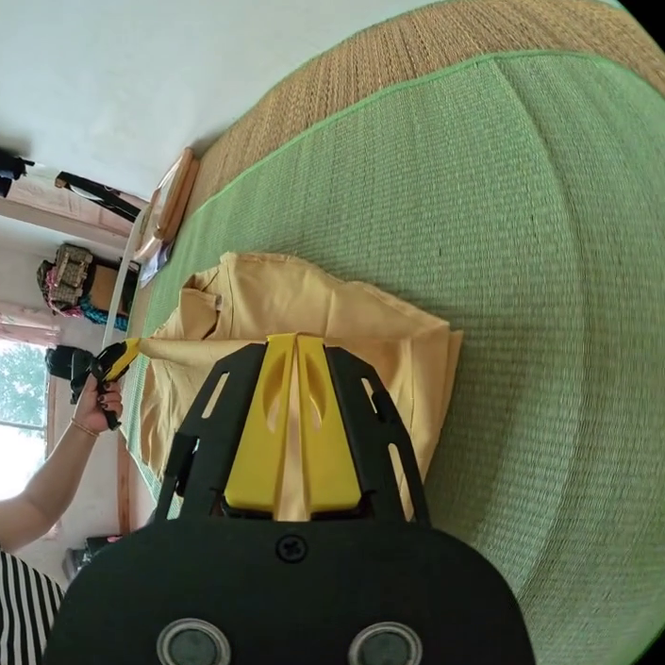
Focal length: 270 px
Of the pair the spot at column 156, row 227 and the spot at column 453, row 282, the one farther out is the spot at column 156, row 227.
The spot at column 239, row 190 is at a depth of 0.593 m.
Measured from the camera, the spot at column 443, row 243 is 0.262 m away.
